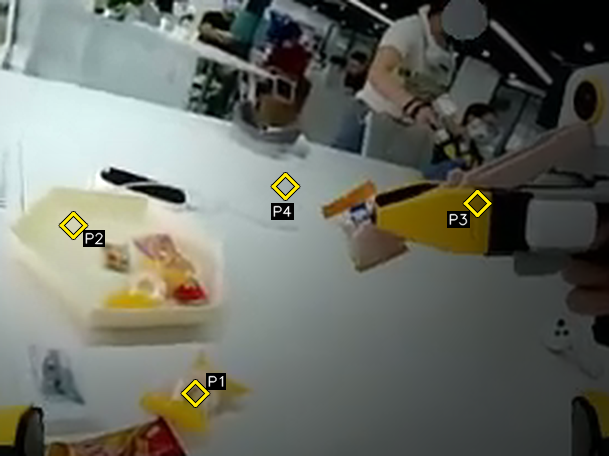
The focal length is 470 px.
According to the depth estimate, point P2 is 17.2 in from the camera.
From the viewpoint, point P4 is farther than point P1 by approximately 23.2 in.
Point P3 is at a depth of 7.3 in.
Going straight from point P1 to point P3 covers 8.8 in.
